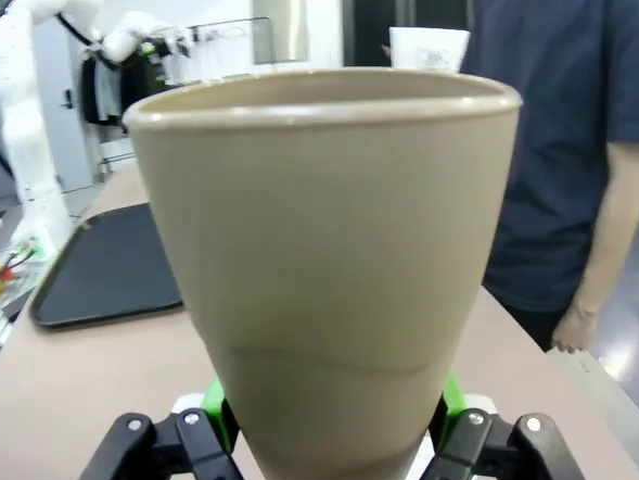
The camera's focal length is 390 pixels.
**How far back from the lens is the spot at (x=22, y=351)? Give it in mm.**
Measured from the camera, the spot at (x=22, y=351) is 353 mm away.

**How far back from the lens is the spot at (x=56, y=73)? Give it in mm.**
Measured from the camera, the spot at (x=56, y=73) is 3101 mm away.

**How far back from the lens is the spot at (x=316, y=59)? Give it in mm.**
Measured from the camera, the spot at (x=316, y=59) is 4112 mm away.

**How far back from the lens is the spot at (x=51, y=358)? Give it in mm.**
Measured from the camera, the spot at (x=51, y=358) is 347 mm away.

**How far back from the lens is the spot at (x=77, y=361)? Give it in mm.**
Measured from the camera, the spot at (x=77, y=361) is 346 mm away.

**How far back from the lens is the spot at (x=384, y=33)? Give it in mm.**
Measured from the camera, the spot at (x=384, y=33) is 4178 mm away.

